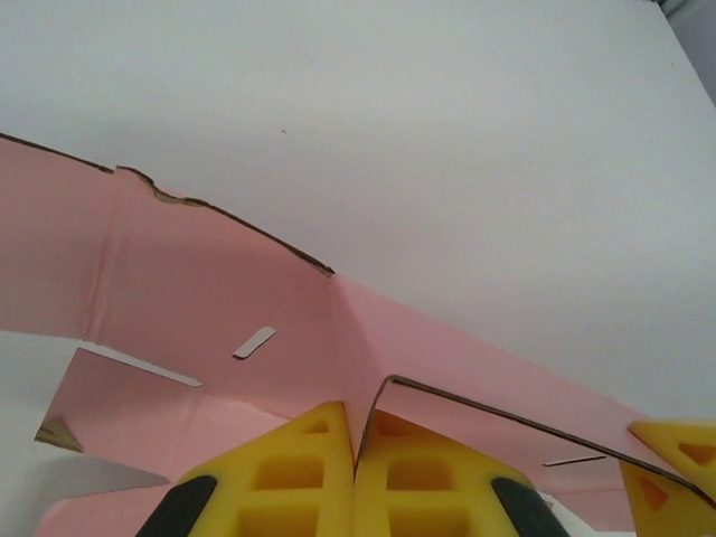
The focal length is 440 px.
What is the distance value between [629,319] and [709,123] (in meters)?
0.31

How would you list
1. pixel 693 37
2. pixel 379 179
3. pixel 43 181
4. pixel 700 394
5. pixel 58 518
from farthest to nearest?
pixel 693 37 > pixel 700 394 > pixel 379 179 > pixel 43 181 > pixel 58 518

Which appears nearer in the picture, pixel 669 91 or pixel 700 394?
pixel 700 394

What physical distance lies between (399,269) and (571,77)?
0.28 metres

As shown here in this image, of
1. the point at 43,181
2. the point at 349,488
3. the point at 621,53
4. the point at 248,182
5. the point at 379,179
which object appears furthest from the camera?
the point at 621,53

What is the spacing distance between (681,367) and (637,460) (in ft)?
0.99

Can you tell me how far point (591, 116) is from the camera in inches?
15.55

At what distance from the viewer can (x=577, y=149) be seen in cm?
37.2

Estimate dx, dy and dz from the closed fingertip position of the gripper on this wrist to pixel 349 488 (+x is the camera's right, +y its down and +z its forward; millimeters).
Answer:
(-3, -4, -32)

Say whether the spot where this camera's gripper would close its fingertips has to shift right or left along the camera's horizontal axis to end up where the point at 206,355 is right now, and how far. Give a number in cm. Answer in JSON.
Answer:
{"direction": "left", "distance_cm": 6.9}

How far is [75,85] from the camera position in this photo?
22.1cm

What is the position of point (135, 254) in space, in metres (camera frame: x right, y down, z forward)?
(-0.097, -0.006, 0.195)

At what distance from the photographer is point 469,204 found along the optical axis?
0.995 feet

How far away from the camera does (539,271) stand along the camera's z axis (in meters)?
0.31

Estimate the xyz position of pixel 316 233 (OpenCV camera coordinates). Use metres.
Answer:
(-0.021, -0.020, 0.248)

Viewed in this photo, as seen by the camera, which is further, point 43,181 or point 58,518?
point 43,181

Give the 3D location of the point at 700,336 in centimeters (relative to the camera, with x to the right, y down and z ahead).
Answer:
(28.2, 5.5, 35.3)

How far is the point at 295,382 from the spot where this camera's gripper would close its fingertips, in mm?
123

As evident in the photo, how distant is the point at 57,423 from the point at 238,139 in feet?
0.54

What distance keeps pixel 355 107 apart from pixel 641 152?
292 millimetres

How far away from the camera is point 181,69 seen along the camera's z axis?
249 millimetres

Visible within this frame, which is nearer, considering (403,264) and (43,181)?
(43,181)

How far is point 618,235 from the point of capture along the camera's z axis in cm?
35.5

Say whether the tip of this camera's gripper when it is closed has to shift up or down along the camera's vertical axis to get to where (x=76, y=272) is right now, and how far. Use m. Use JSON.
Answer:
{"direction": "up", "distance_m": 0.033}

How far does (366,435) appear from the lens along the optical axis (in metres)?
0.07

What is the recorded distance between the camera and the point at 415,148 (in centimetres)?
30.1

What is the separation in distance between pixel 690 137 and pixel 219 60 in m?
0.47
